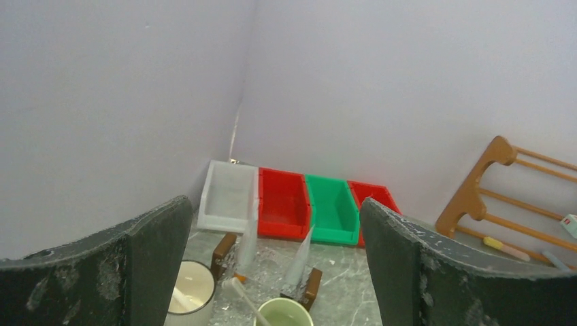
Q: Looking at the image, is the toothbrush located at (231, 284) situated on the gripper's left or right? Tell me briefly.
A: The toothbrush located at (231, 284) lies to the gripper's left.
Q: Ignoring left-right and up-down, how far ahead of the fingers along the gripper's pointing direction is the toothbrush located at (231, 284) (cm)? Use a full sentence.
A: The gripper's remaining advance to be level with the toothbrush located at (231, 284) is 3.9 cm.
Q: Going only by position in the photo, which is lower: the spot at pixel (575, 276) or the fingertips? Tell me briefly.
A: In the photo, the spot at pixel (575, 276) appears lower than the fingertips.
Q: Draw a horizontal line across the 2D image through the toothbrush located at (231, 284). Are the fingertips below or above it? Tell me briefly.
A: The fingertips appear above the toothbrush located at (231, 284) in the 2D image.
